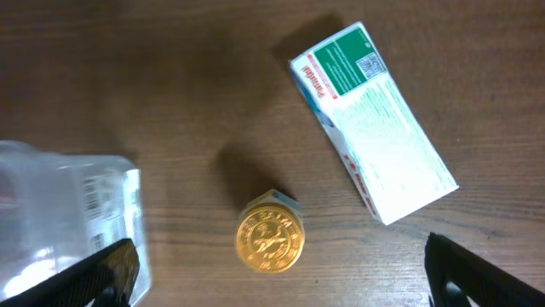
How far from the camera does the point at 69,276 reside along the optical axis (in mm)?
65

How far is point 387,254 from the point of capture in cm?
20.4

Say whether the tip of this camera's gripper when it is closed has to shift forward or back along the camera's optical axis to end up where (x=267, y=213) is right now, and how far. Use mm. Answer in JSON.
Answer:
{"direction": "forward", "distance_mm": 63}

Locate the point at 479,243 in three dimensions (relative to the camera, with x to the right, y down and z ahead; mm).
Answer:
(152, 66, 199)

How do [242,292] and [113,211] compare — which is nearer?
[113,211]

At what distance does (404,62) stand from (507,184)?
11.5 centimetres

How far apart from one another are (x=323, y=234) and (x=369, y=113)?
0.10 m

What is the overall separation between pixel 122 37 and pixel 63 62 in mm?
53

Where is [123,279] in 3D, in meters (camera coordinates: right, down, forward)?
(-0.043, 0.037, 0.080)

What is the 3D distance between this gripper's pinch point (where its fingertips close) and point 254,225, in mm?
63

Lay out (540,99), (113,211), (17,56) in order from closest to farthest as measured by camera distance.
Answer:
(113,211)
(540,99)
(17,56)

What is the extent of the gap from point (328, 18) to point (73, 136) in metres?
0.22

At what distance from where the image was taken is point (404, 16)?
0.654ft

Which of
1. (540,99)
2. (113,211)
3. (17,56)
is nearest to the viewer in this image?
(113,211)

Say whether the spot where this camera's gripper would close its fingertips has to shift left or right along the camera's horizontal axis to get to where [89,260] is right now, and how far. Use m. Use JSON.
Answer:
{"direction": "left", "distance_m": 0.048}

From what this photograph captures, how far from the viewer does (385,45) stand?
0.20 meters

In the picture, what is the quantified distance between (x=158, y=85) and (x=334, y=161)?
0.480 ft

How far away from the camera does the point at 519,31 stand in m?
0.19

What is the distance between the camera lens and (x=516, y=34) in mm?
194

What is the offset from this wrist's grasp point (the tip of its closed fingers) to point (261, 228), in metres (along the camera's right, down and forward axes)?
(-0.004, 0.008, 0.062)

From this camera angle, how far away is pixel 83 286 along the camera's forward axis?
6.5 cm

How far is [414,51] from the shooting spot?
199mm

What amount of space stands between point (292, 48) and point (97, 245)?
179 millimetres

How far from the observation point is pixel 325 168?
20.5cm

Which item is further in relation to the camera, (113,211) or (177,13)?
(177,13)

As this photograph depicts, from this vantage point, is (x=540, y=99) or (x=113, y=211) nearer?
(x=113, y=211)

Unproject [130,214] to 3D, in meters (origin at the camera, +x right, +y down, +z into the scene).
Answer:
(-0.096, 0.043, 0.190)
